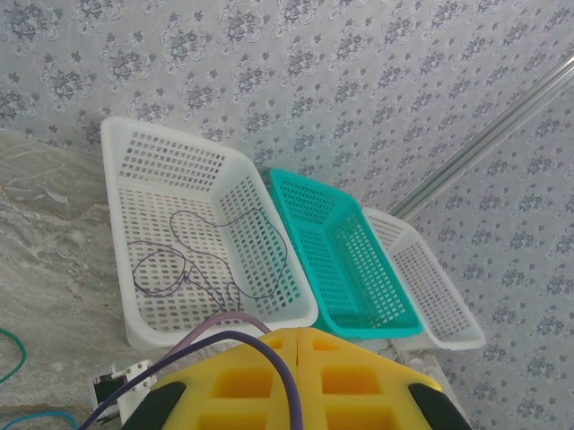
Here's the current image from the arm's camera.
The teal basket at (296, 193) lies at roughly seventy-five centimetres from the camera.
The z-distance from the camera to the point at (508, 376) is seventy-five centimetres.
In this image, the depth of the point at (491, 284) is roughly eighty-one centimetres.
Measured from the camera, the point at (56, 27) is forty-four centimetres away.
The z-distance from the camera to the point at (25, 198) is forty-five centimetres.
